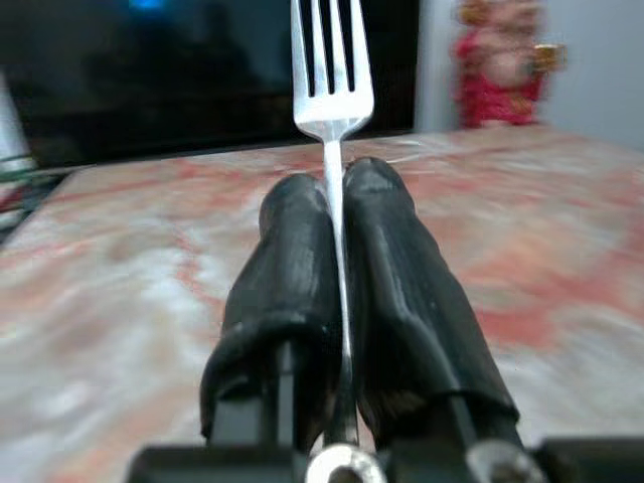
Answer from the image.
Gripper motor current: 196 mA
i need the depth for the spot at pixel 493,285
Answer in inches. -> Maybe 13.3 inches.
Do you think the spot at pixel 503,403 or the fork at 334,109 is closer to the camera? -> The spot at pixel 503,403.
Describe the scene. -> A gripper with two black fingers holds a metal fork upright over a marbled surface. Behind it are a dark, glossy screen-like panel and a blurry red and gold figurine. A pale wall is visible on the right.
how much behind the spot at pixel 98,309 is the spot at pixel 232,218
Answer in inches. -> 5.9 inches.
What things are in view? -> A fork, two black gripper fingers, a marbled surface, a dark screen-like panel and a red and gold figurine are in view.
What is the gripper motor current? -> 196 mA
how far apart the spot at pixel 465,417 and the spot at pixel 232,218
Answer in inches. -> Around 17.2 inches, point to point.
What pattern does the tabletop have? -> It has a marbled pattern of reddish-pink patches and veins on a pale background.
